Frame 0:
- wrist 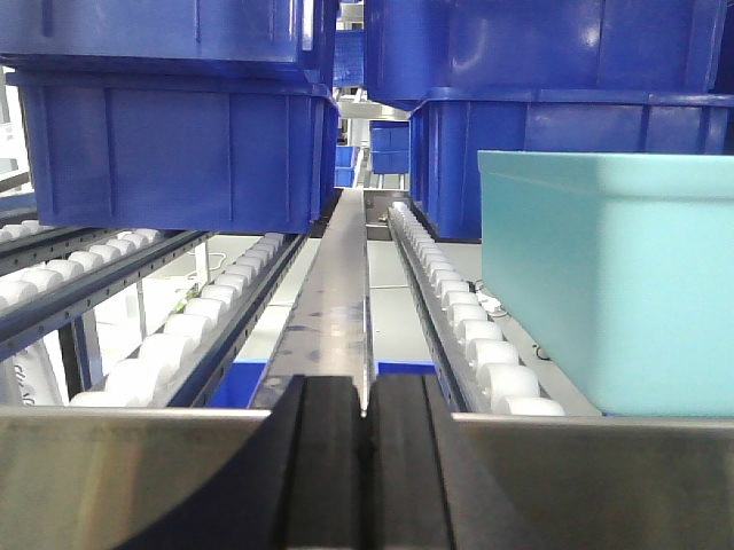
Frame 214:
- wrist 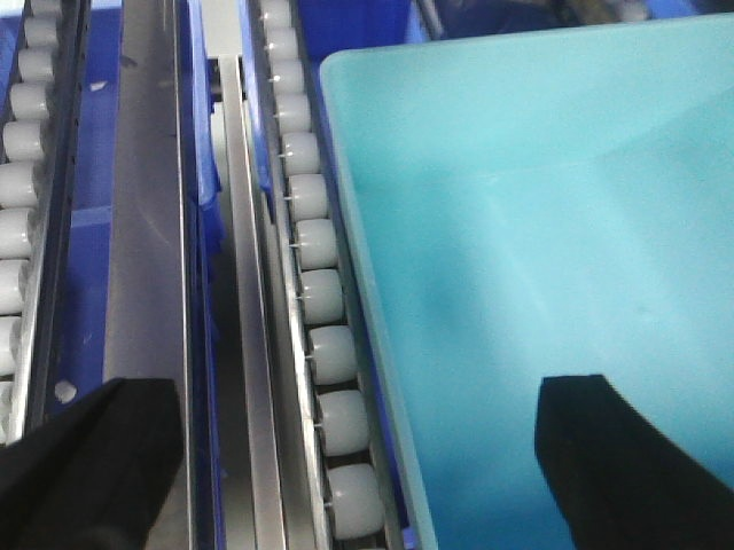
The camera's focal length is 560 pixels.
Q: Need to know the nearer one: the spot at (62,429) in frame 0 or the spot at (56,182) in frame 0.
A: The spot at (62,429) in frame 0
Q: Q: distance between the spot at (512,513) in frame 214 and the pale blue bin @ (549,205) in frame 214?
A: ~17.4 centimeters
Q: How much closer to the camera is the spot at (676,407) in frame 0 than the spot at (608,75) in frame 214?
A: 5.9 centimeters
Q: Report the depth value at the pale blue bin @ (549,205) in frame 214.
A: ~34.0 centimeters
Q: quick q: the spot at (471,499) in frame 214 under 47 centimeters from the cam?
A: Yes
